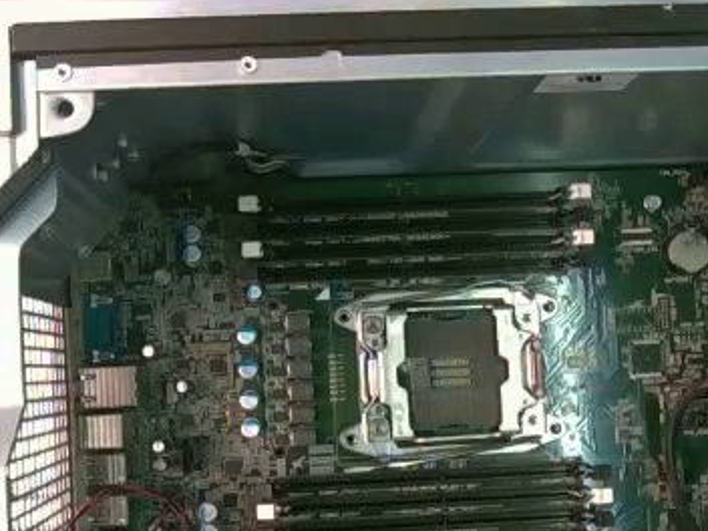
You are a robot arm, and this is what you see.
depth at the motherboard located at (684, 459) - 36.3 cm
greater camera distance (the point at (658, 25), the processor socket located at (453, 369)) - the processor socket located at (453, 369)
